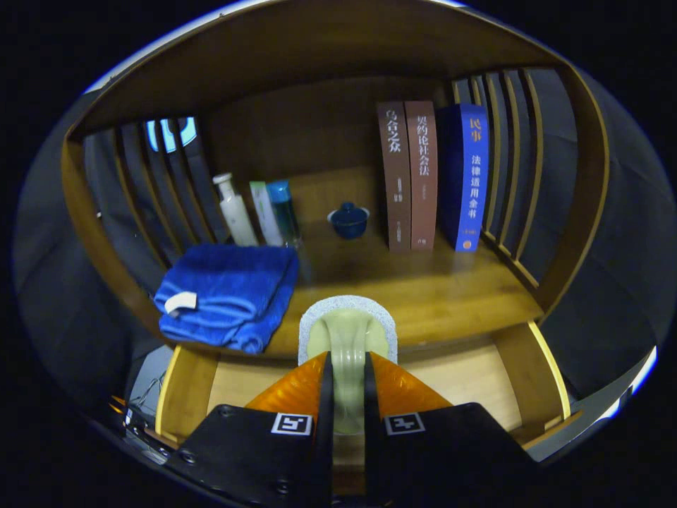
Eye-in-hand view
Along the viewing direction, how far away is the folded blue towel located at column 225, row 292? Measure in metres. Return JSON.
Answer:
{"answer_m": 0.263}
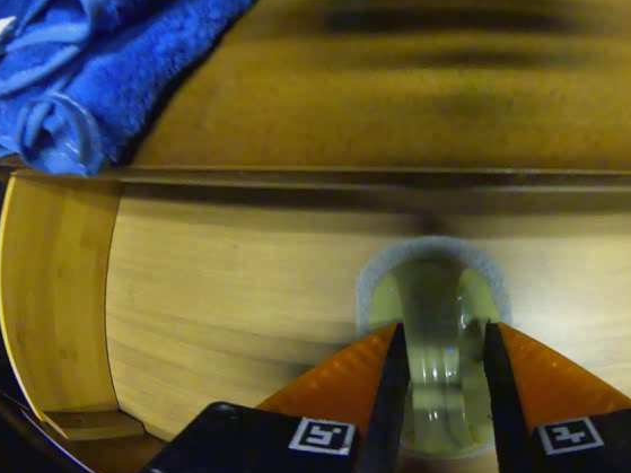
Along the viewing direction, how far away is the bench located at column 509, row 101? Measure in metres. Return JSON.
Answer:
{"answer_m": 0.087}
